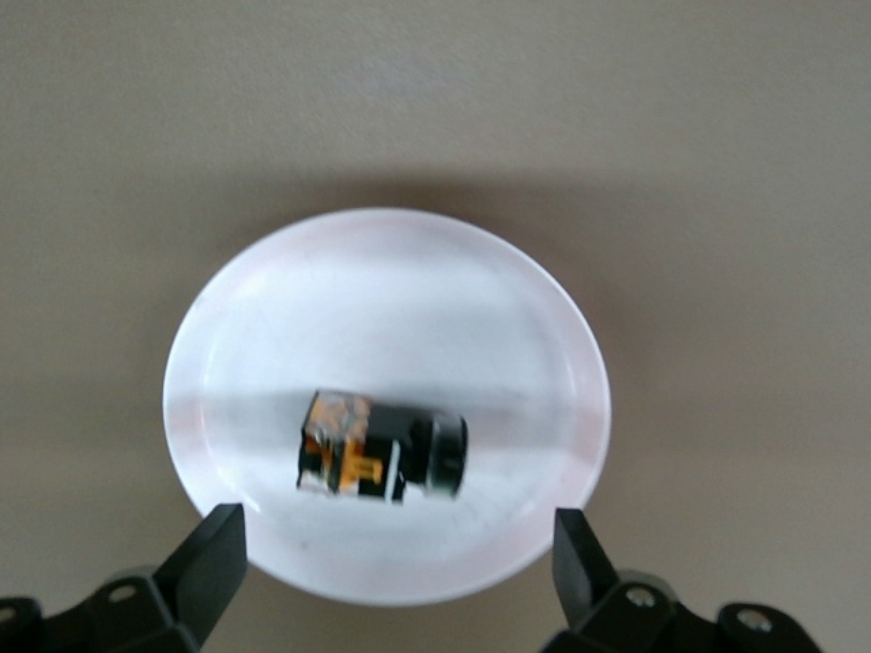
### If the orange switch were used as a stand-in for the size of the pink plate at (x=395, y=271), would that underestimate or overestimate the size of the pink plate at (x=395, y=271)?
underestimate

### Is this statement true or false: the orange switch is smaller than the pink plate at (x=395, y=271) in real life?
true

